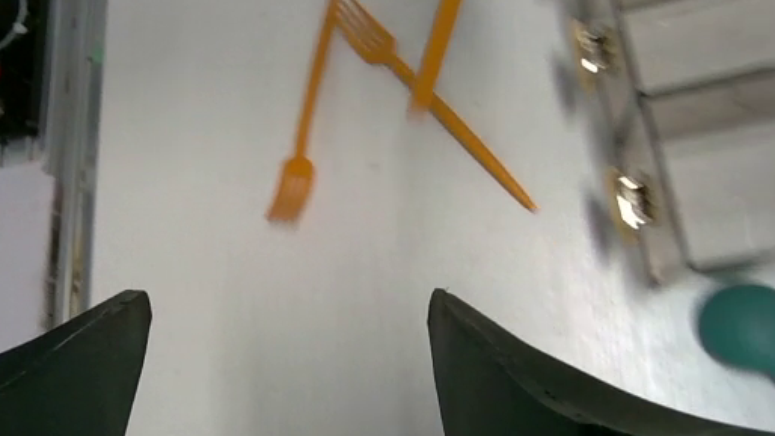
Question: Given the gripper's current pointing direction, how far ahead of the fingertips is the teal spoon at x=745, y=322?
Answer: 6.1 cm

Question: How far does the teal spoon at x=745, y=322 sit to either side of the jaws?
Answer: 20.6 cm right

